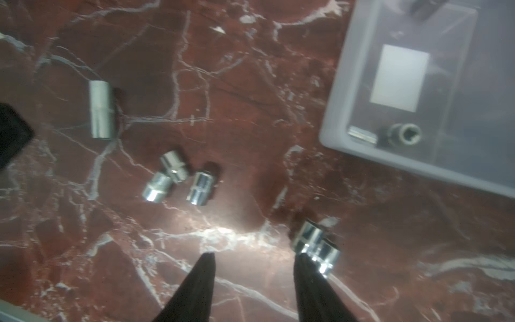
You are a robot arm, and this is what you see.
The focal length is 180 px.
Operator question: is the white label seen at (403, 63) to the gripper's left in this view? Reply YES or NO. NO.
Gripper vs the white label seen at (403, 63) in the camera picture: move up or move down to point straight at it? Up.
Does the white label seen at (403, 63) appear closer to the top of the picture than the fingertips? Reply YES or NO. YES.
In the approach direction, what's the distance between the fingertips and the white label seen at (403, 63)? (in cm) 10 cm.
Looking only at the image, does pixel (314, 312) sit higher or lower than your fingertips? Lower.
